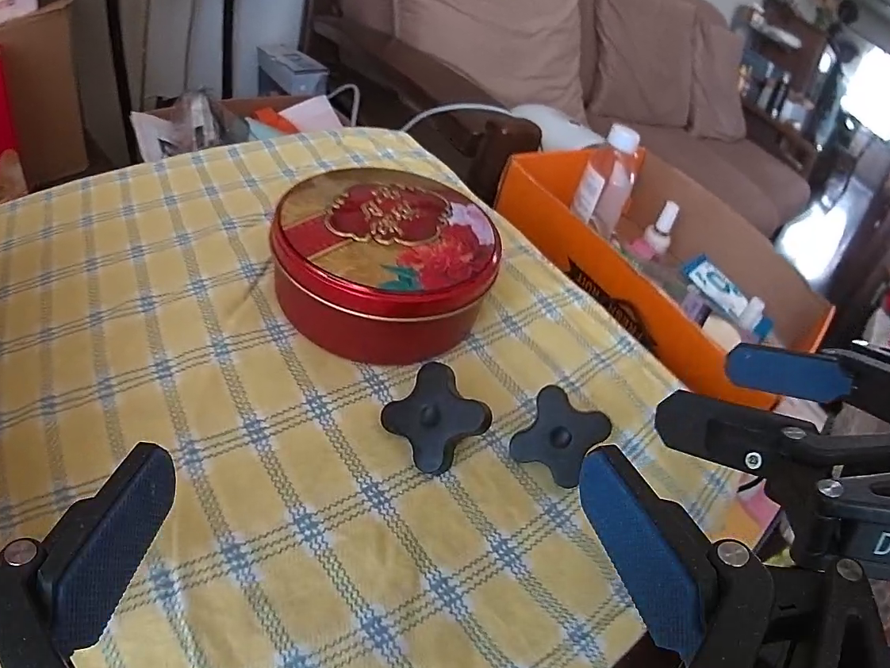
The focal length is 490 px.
Operator: depth check: the yellow checked cloth vs the cardboard box near x=33, y=42, which is farther
Robot: cardboard box
Operator: Quick one: is the round red tin under 4 cm wide? (Y/N)
Robot: N
Operator: What is the depth value of the round red tin, in cm? Roughly is fine. Just the number.
Robot: 21
